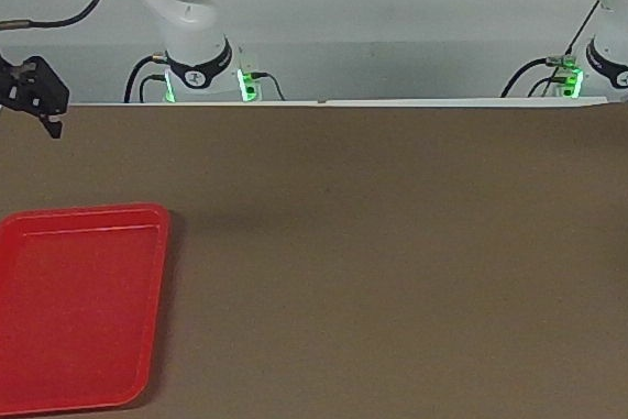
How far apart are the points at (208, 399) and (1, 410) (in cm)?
26.1
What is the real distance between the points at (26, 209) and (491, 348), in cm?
75.3
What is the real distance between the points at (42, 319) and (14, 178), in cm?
29.5
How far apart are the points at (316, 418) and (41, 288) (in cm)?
46.4
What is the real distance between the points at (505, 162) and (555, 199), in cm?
11.3
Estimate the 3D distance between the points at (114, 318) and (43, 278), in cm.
14.1
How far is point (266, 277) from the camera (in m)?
1.021
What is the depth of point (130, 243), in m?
1.052
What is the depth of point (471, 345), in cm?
96.4
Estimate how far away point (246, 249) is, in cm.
105.3
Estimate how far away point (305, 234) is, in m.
1.073
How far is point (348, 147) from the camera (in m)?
1.184
